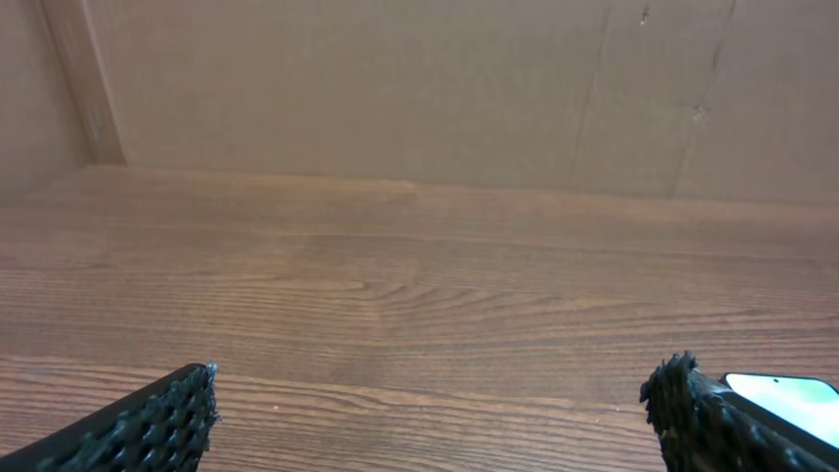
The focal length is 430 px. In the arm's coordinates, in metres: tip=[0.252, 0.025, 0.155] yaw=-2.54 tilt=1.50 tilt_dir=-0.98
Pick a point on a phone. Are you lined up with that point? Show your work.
Phone: pixel (791, 401)
Where the gripper would land if lowered straight down: below the picture
Offset right in the picture ≈ 0.264 m
Offset up in the picture ≈ 0.130 m
Picture right, in the arm's axes = (cos(yaw), sin(yaw)) = (cos(-2.54), sin(-2.54)) = (-0.824, -0.566)
Picture up, in the arm's axes = (-sin(yaw), cos(yaw)) = (0.566, -0.824)
Move = offset right · picture right + offset up · picture up = 0.264 · (-0.824, -0.566) + 0.130 · (0.566, -0.824) = (-0.144, -0.257) m
Target = tip + move = (0.252, 0.025) + (-0.144, -0.257) = (0.108, -0.232) m
Distance to move = √((-0.144)² + (-0.257)²) = 0.295 m
Lined up (within 0.02 m)? 0.295 ≥ 0.02, so no
